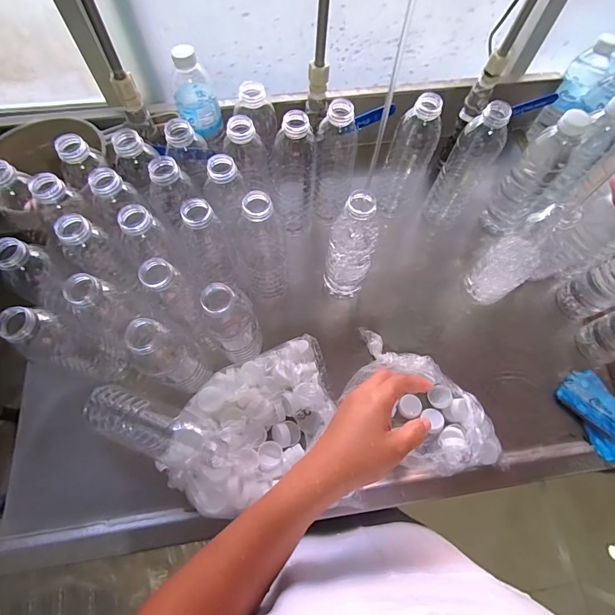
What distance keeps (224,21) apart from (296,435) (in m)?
0.623

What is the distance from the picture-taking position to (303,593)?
0.282 m

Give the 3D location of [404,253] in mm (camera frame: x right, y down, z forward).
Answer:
(180, -100, 677)

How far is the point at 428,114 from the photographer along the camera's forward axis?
0.454m

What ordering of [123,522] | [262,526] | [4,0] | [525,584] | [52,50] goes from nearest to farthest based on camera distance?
[262,526]
[123,522]
[4,0]
[52,50]
[525,584]

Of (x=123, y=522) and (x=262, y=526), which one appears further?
(x=123, y=522)

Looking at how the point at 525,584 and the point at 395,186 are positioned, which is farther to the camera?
the point at 525,584

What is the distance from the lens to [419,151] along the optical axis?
506mm

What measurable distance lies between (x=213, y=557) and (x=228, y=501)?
12.4 cm

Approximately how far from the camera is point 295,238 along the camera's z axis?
0.610 meters

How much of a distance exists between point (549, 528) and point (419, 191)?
1329 millimetres

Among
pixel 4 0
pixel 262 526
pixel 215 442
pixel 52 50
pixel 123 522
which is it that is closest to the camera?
pixel 262 526

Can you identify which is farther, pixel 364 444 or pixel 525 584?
pixel 525 584

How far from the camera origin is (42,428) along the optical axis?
1.612 feet

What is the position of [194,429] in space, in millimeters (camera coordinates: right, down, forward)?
(-126, 135, 406)

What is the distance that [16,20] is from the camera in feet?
1.782

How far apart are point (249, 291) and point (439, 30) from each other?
54.6 centimetres

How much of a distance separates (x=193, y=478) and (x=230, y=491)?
0.149 feet

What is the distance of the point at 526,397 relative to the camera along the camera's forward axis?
525mm

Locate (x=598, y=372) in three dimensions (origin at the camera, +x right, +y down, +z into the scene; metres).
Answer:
(0.419, 0.094, 0.528)

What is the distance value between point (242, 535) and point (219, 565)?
0.094 ft

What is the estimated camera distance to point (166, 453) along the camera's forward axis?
422mm

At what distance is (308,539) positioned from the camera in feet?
1.398
